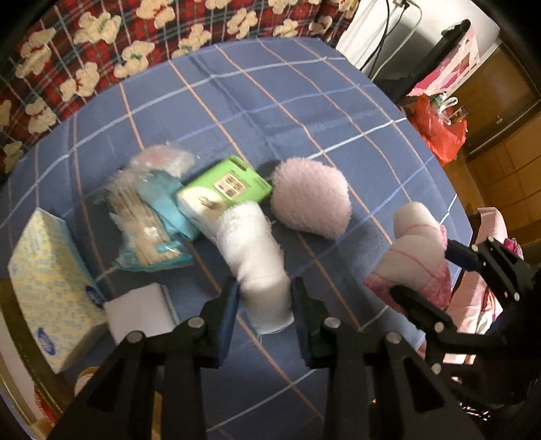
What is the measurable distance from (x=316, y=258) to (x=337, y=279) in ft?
0.103

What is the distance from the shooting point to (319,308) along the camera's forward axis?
8.8 cm

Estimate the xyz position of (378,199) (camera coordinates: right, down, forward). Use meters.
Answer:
(0.142, -0.040, 0.228)

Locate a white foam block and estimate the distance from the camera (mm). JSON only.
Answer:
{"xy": [139, 311], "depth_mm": 129}

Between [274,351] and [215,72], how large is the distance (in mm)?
367

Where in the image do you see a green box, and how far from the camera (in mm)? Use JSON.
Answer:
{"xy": [224, 184], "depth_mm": 161}

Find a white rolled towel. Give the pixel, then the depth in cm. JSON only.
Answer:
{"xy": [252, 250], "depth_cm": 11.8}

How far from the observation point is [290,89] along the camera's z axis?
253 mm

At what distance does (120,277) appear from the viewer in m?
0.157

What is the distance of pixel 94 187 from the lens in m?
0.171

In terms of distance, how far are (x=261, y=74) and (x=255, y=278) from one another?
0.303 m

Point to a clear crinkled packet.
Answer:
[148, 216]

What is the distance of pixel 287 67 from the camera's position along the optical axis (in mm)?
269

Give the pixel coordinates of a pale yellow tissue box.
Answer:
[50, 284]

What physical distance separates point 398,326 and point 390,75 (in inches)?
44.11

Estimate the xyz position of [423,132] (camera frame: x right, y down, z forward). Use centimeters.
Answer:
(65.4, -40.5, 58.6)

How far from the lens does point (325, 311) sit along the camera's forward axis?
0.087 meters

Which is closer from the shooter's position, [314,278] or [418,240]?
[418,240]

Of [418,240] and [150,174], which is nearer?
[418,240]

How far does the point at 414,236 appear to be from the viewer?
12.0 centimetres

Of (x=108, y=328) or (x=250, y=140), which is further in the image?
(x=250, y=140)

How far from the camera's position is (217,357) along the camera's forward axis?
0.212ft
